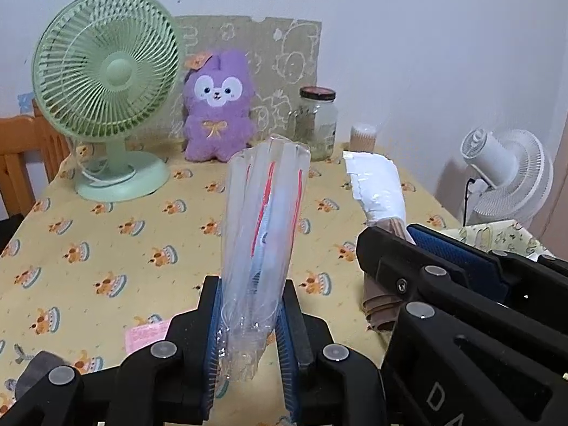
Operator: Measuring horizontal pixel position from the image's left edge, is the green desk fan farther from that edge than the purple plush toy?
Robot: no
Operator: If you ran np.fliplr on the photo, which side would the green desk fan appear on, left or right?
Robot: right
